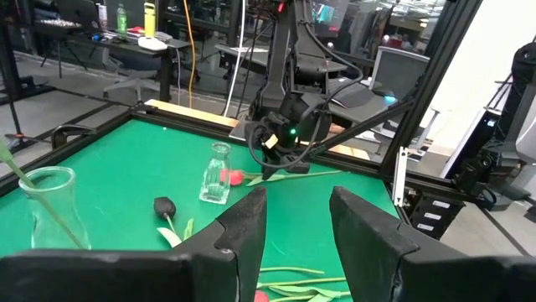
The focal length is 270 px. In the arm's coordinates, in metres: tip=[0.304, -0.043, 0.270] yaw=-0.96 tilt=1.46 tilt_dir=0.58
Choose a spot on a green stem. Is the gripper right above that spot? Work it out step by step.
Green stem: at (306, 281)
Going straight down, the gripper lands: below the image
Error right in the image ≈ 0.106 m
Error up in the image ≈ 0.185 m
Image right, in the arm's axes = (cos(yaw), sin(yaw)) = (cos(-0.96), sin(-0.96)) = (0.574, -0.819)
Image up, in the arm's axes = (-sin(yaw), cos(yaw)) = (0.819, 0.574)
Move = error right × image right + error up × image up = 0.106 × (0.574, -0.819) + 0.185 × (0.819, 0.574) = (0.212, 0.019) m
Goal = tip + move = (0.304, -0.043) + (0.212, 0.019) = (0.516, -0.024) m
Length of the move = √(0.212² + 0.019²) = 0.213 m
Lined up (within 0.02 m)? 0.213 ≥ 0.02, so no
